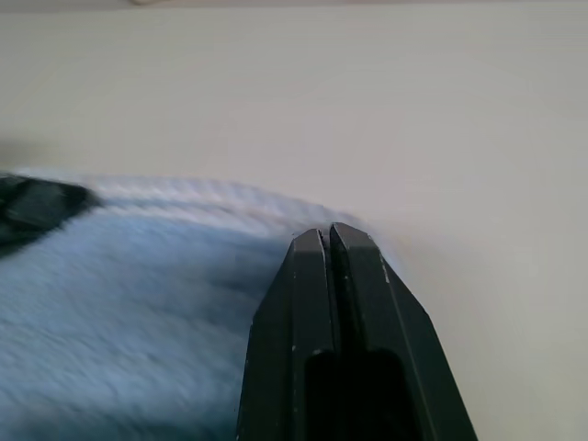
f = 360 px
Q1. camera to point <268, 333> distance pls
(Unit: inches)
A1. 2.5 inches.

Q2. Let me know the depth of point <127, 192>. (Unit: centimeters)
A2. 11.2 centimeters.

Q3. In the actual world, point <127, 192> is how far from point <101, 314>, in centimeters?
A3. 4.1 centimeters.

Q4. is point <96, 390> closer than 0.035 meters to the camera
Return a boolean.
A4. False

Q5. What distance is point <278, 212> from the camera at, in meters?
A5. 0.104 meters.

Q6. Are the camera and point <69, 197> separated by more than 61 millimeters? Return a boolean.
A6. True

